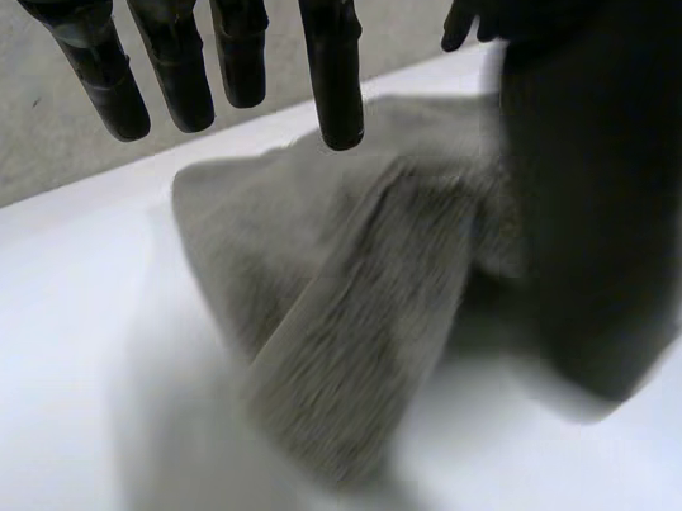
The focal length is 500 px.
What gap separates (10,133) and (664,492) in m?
0.688

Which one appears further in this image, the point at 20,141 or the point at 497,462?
the point at 20,141

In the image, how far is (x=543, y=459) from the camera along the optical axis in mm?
212

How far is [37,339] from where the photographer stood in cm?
31.6

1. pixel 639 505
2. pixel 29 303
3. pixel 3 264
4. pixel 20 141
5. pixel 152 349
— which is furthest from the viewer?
pixel 20 141

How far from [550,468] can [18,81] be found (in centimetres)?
65.2

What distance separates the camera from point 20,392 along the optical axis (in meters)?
0.276

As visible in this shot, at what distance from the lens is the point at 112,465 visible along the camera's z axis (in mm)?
228

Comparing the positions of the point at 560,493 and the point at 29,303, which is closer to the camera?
the point at 560,493

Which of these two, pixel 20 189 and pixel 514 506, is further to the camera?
pixel 20 189

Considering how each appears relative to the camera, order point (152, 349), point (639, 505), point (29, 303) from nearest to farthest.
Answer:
point (639, 505) < point (152, 349) < point (29, 303)

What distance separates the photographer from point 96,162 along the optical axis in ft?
2.092

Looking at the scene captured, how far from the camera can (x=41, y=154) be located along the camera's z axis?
603 millimetres

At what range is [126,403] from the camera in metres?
0.256

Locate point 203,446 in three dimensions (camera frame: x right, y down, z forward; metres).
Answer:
(-0.064, 0.090, 0.231)

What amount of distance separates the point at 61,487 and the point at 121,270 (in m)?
0.179

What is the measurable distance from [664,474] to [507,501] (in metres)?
0.066

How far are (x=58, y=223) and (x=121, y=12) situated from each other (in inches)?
11.07

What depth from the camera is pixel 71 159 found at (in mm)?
621

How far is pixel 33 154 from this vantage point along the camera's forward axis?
1.966 feet

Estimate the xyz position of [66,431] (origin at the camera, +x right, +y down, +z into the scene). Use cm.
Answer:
(-13.8, 8.9, 24.7)

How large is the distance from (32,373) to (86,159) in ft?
1.372

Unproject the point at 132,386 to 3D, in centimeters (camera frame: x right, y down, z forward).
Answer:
(-11.2, 7.1, 26.6)
